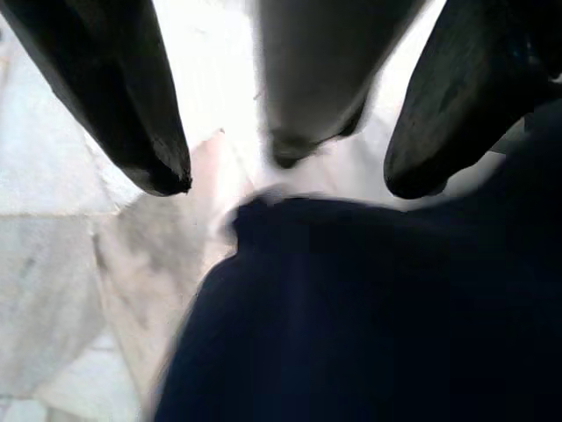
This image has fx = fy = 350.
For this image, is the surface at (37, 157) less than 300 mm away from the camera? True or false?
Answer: false
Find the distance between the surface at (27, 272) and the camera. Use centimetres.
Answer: 56.5 cm, roughly.
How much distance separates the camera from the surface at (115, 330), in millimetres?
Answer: I'd say 564 mm.
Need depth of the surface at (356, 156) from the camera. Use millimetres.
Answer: The surface at (356, 156) sits about 569 mm away.
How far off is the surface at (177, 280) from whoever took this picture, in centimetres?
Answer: That's 56.6 cm.
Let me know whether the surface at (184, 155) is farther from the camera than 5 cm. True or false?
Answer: true
